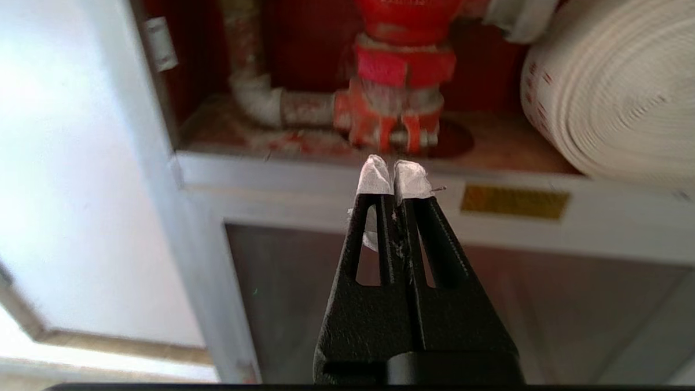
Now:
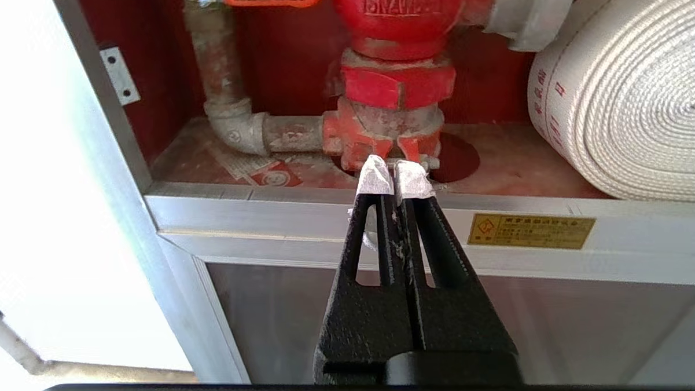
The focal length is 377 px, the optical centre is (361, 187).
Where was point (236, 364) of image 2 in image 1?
[241, 322]
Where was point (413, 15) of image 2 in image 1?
[421, 3]
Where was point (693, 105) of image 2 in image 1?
[662, 97]
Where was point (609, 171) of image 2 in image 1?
[587, 153]
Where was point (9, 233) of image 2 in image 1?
[25, 198]
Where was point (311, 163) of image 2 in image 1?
[321, 136]
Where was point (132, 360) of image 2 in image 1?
[132, 331]
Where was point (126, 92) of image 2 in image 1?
[164, 60]
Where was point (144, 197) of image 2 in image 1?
[171, 155]
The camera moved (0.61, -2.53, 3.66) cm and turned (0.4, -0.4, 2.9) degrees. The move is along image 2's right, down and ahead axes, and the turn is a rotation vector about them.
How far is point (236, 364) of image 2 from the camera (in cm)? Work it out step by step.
Same point in image 1: (241, 322)
Lens distortion: small
Corrected for the turn = (241, 322) rotated by (-0.4, 0.4, -2.9) degrees = (251, 331)
Shift in y = 331 − 364 = -33 px
Pixels from centre = 331 − 187 = 144 px
Depth = (focal length × move down − pixels from centre × move ahead) ÷ shift = (377 × (-2.53) − 144 × 3.66) ÷ (-33) = (-953.81 − 527.04) ÷ (-33) = -1480.85 ÷ (-33) = 44.9 cm
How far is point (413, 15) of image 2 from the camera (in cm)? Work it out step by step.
Same point in image 1: (421, 3)
Lens distortion: small
Corrected for the turn = (421, 3) rotated by (-0.4, 0.4, -2.9) degrees = (414, 3)
Shift in y = 3 − 15 = -12 px
Pixels from centre = 3 − 187 = -184 px
Depth = (focal length × move down − pixels from centre × move ahead) ÷ shift = (377 × (-2.53) − (-184) × 3.66) ÷ (-12) = (-953.81 − (-673.44)) ÷ (-12) = -280.37 ÷ (-12) = 23.4 cm
